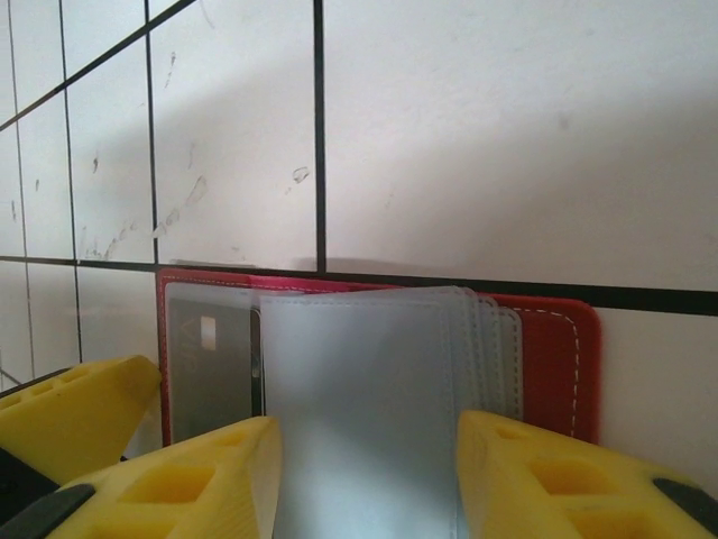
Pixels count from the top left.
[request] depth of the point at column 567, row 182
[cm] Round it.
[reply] 8 centimetres
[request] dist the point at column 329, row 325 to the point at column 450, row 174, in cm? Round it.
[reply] 5 centimetres
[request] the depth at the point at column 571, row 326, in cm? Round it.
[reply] 8 centimetres
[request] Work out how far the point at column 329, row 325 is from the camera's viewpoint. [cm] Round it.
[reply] 11 centimetres
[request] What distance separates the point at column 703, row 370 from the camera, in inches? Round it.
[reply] 3 inches
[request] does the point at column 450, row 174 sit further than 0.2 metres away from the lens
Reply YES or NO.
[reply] NO
